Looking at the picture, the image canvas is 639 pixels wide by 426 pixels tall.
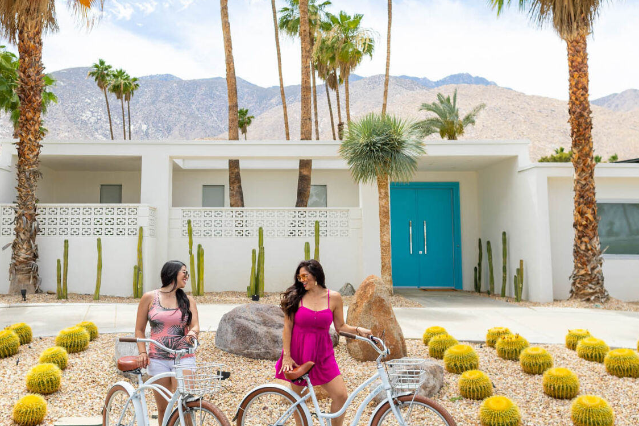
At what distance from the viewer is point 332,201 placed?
17.4 meters

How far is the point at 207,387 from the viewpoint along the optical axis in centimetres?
379

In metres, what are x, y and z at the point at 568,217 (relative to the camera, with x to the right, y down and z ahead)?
(5.23, 0.07, 13.54)

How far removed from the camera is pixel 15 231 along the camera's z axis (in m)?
11.7

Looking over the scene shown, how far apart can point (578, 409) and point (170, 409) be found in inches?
139

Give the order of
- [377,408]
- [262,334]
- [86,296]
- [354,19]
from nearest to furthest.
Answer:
[377,408] < [262,334] < [86,296] < [354,19]

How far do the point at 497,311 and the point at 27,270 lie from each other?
8.79 meters

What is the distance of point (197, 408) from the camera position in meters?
3.88

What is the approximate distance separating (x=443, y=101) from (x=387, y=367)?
1283 inches

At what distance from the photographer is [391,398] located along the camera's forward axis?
4076mm

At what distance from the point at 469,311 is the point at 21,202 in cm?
867

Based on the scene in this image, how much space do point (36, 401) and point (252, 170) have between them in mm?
12420

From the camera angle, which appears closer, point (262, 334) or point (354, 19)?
point (262, 334)

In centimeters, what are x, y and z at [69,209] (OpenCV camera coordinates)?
(-521, -7, 1250)

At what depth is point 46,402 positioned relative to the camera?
5597mm

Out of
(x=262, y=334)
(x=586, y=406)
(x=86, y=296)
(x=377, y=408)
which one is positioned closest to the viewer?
(x=377, y=408)

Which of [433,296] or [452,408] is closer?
[452,408]

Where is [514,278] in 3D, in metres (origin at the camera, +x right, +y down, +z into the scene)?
(4.23, 1.41, 14.01)

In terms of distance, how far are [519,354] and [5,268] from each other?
9.88 metres

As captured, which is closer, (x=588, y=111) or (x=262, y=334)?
(x=262, y=334)

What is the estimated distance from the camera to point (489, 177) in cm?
1555

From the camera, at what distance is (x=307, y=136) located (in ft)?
54.4

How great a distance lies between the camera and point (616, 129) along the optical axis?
7576 cm
